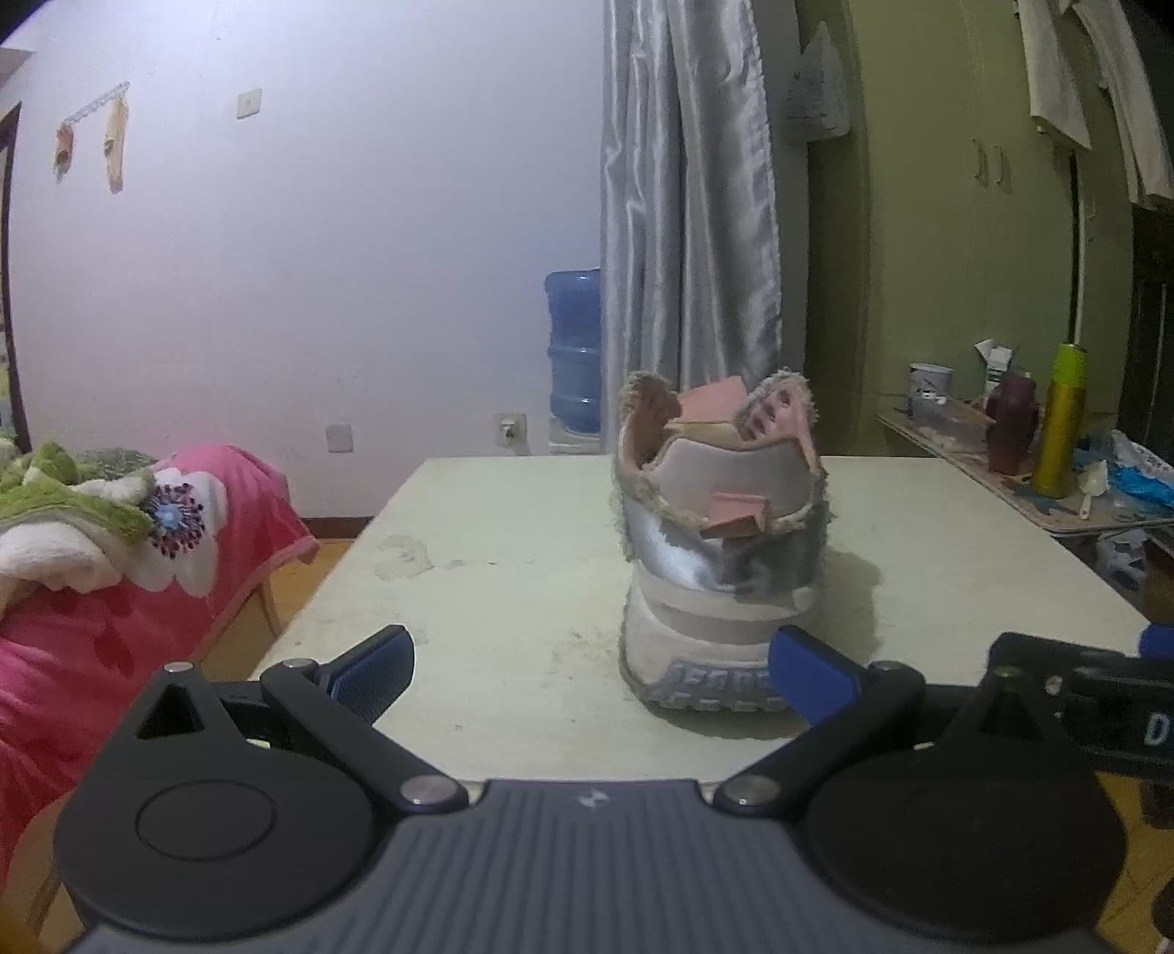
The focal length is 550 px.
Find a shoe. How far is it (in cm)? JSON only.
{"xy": [719, 472], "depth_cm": 20.1}
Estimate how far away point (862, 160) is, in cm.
86.7
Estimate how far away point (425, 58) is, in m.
1.068
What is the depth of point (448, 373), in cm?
145.7
